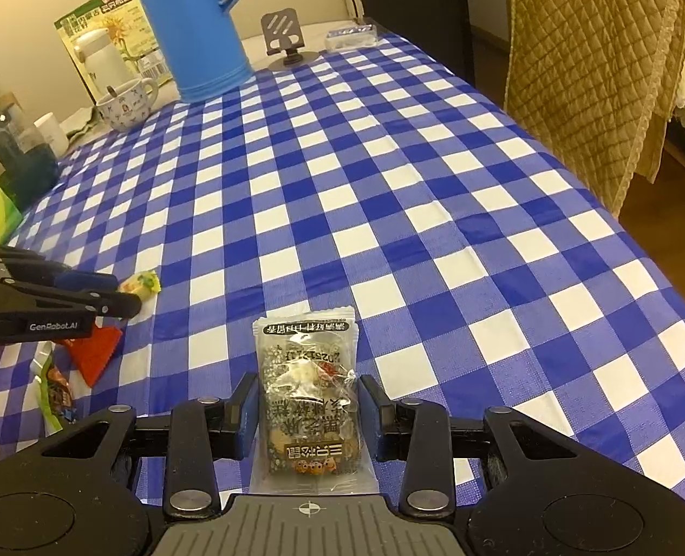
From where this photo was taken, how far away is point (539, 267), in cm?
around 24.1 cm
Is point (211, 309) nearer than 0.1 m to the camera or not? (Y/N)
N
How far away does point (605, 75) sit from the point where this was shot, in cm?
around 56.5 cm
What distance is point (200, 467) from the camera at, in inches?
around 2.5 in
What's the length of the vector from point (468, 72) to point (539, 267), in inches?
around 39.3 in
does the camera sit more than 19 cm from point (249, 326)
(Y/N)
Y
